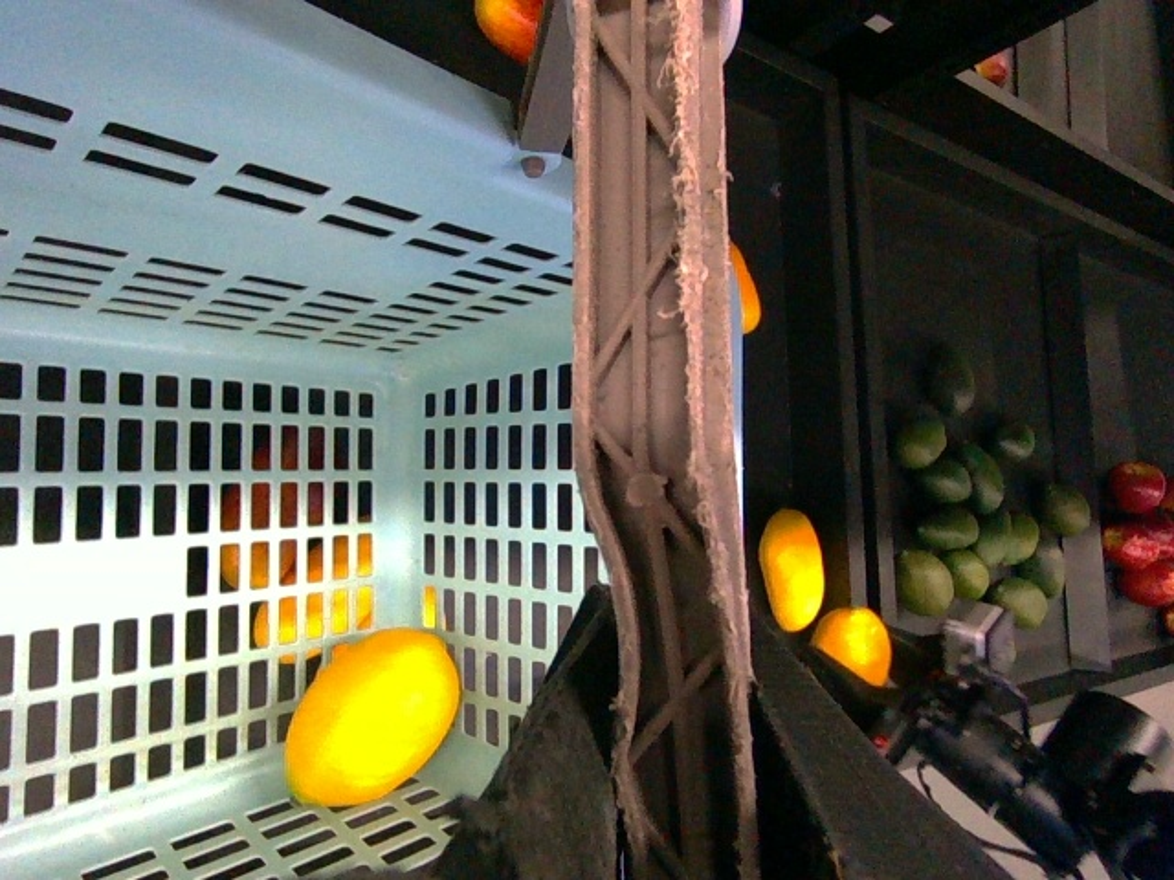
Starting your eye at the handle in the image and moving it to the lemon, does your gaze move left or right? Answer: left
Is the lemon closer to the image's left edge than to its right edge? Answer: yes
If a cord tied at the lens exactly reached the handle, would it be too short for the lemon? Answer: yes
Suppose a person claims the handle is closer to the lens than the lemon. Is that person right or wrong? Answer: right
